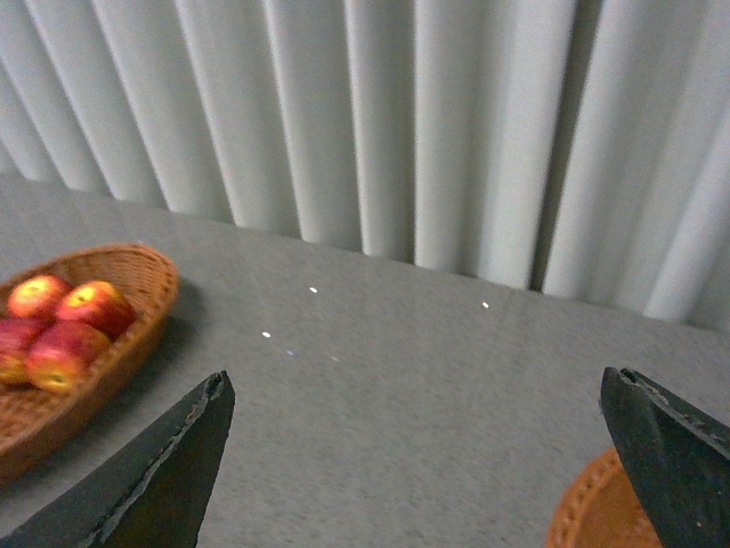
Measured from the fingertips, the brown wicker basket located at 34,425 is 0.407 m away.
